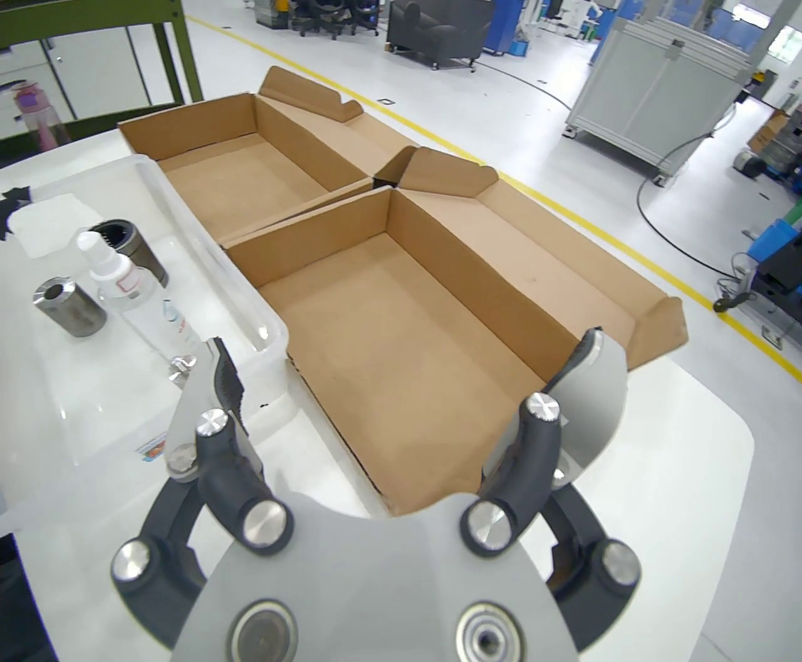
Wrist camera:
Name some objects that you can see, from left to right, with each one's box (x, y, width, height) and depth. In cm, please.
1. metal cylinder: [33, 277, 74, 60]; 25.5 cm
2. metal cylinder: [90, 219, 79, 68]; 29.3 cm
3. open cardboard box: [120, 67, 297, 177]; 47.7 cm
4. open cardboard box: [228, 149, 459, 364]; 35.0 cm
5. black armchair: [387, 0, 108, 70]; 280.2 cm

